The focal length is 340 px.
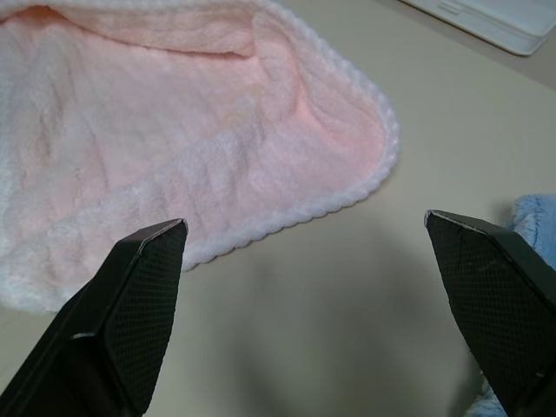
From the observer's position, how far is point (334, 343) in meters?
0.136

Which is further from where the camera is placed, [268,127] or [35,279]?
[268,127]

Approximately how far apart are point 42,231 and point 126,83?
4.59 inches

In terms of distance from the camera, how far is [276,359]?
0.131 metres

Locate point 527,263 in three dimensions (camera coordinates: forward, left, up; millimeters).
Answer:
(65, -48, -11)

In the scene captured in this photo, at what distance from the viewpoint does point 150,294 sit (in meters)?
0.074

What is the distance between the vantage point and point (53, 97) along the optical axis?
0.204 meters

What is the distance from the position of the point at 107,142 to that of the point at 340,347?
16.0 cm

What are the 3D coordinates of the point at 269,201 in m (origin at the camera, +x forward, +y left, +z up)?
(0.178, 0.002, 0.003)

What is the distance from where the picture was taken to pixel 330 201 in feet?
0.602

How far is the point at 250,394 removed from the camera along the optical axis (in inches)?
4.78

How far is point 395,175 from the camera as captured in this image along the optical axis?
20.4cm

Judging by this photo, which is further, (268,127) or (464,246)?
(268,127)

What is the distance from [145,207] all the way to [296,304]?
85mm

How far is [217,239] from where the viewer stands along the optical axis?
0.160 meters

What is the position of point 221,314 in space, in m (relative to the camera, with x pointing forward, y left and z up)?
(0.138, 0.021, -0.043)

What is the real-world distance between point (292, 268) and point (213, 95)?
0.134 m

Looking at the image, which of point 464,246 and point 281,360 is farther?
point 281,360

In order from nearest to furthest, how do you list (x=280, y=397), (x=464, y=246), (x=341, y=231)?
(x=464, y=246)
(x=280, y=397)
(x=341, y=231)

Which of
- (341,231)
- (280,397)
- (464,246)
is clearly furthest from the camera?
(341,231)

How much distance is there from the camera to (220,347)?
12.9 centimetres

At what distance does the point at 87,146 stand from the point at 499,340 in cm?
19.8

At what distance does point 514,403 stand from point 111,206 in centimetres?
16.1
